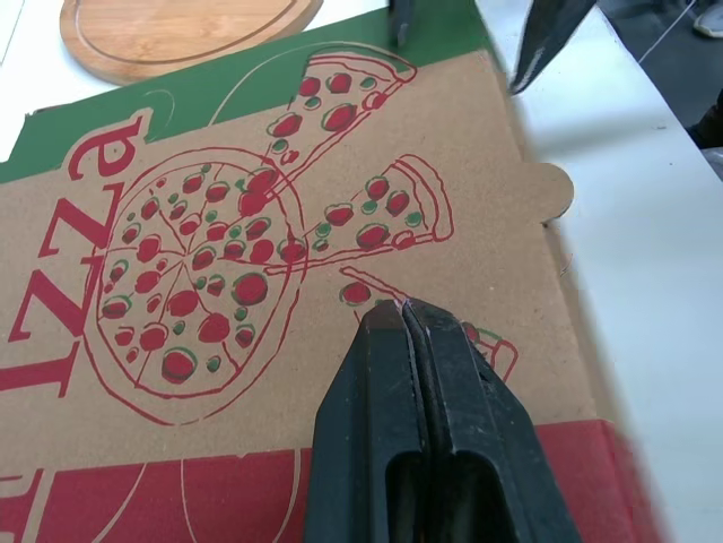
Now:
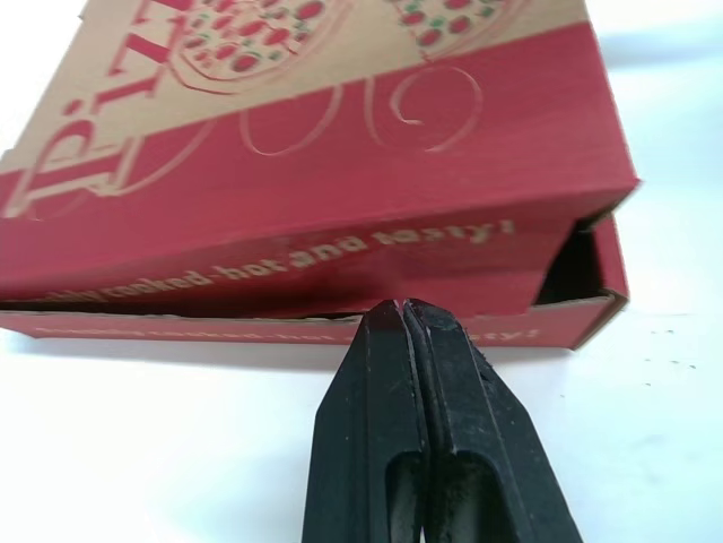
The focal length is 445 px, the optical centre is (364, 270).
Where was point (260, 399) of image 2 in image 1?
out of view
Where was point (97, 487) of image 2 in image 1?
out of view
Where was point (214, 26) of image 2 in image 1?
[137, 286]
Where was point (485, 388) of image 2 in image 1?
on the gripper
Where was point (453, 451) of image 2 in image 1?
on the gripper
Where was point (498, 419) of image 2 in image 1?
on the gripper
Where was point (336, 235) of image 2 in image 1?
out of view
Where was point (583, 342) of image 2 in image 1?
out of view
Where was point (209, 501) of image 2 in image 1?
out of view
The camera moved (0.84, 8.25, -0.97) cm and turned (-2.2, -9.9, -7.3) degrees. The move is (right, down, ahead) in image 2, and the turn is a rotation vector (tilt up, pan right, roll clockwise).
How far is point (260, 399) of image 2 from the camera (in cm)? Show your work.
In image 1: out of view, so can't triangulate
Estimated depth ~ 15.6 cm
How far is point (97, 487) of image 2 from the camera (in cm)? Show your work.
In image 1: out of view, so can't triangulate
Estimated depth ~ 15.5 cm
